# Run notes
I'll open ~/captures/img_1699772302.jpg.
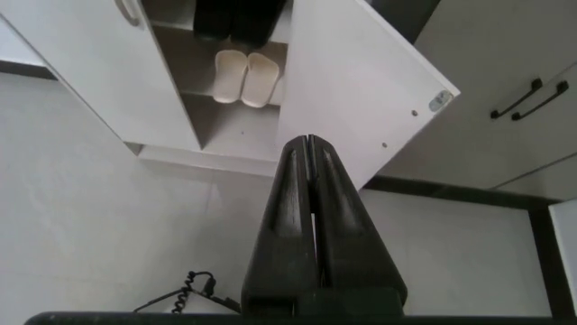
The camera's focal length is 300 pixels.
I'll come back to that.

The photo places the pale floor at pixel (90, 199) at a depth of 1.20 m.
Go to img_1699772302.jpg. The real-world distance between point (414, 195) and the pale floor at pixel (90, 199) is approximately 1.33 m.
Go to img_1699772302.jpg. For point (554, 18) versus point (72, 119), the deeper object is point (72, 119).
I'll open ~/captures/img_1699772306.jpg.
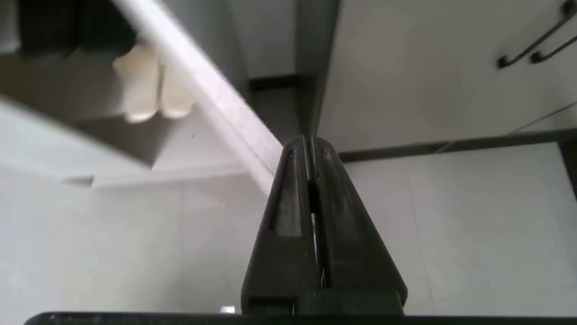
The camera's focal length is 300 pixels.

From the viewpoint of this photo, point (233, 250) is 1.04 m away.
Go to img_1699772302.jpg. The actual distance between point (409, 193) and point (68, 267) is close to 1.35 m.
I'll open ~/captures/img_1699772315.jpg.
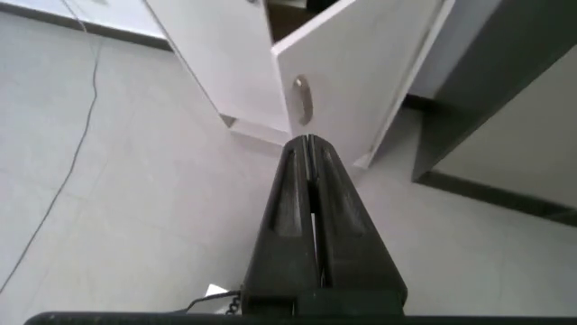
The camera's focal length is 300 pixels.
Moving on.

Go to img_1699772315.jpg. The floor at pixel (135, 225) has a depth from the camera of 1.25 m.
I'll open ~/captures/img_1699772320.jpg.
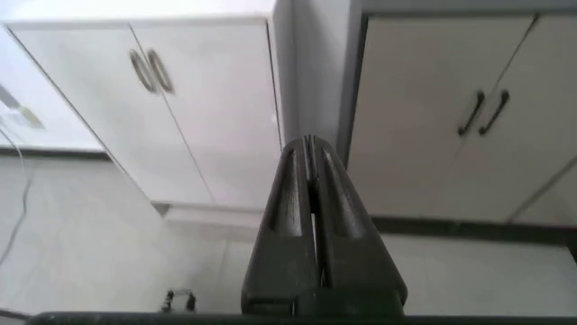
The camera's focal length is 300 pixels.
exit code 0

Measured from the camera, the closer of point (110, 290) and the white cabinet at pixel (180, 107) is the white cabinet at pixel (180, 107).
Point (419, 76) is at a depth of 0.62 m.
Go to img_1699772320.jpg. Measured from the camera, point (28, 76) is 1.16 m away.
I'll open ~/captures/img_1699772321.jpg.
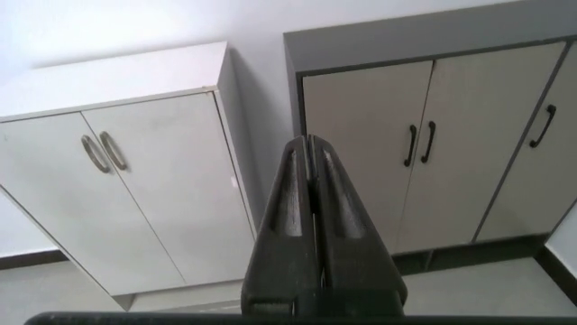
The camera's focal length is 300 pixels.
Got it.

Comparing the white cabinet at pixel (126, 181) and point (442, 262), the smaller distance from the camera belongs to the white cabinet at pixel (126, 181).
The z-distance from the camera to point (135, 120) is 0.64 m.
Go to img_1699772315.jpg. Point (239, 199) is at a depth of 1.23 m.
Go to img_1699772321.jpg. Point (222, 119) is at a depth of 0.65 m.
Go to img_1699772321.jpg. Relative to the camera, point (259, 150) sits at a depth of 1.11 m.
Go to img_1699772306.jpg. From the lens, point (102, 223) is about 1.10 m away.
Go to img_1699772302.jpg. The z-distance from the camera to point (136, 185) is 1.23 m.
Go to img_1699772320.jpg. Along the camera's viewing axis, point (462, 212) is 1.04 m out.
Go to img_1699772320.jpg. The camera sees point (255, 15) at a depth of 0.55 m.
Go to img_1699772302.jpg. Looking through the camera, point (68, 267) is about 1.08 m away.
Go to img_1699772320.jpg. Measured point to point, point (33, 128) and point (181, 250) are 0.96 m apart.
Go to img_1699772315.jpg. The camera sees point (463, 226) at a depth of 1.07 m.
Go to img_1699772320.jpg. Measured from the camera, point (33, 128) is 1.41 m away.
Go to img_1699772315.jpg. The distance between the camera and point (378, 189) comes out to 1.16 m.
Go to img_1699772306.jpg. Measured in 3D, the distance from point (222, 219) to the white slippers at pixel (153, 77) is 0.58 m.
